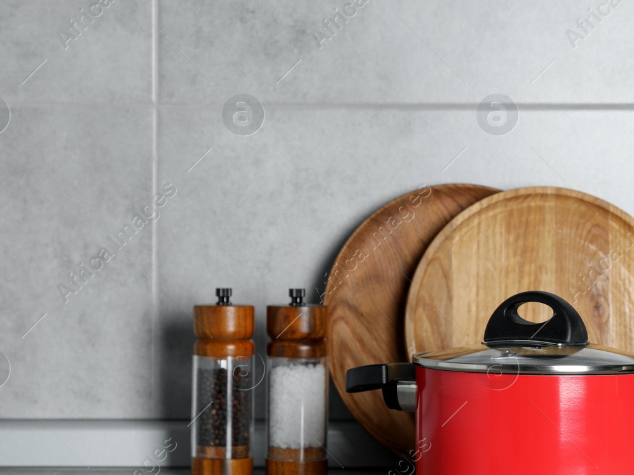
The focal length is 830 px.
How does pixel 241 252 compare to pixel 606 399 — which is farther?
pixel 241 252

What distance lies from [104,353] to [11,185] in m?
0.25

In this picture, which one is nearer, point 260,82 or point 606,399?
point 606,399

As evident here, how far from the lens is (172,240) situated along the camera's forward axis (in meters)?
1.09

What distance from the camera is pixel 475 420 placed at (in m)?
0.72

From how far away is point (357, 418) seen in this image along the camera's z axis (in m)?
1.00

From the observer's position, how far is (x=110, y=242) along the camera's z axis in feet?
3.59

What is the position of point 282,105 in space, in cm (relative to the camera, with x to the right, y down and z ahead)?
(-5, -17, 109)

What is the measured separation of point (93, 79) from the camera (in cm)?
111

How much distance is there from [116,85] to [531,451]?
0.71 metres

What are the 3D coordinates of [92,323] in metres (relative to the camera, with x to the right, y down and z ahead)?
(-0.29, 0.11, 1.09)

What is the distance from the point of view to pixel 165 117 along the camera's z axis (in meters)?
1.10

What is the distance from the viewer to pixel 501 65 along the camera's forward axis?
1.07 meters

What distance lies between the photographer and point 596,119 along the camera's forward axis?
1056 mm

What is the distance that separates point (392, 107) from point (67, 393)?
56 cm

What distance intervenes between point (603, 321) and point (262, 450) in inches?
17.8

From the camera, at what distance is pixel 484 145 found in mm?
1064

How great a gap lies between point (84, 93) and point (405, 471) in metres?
0.64

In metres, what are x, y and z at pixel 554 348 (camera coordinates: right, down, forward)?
(0.22, 0.10, 0.74)

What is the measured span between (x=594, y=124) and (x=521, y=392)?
1.60 feet

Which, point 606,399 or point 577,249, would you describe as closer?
point 606,399
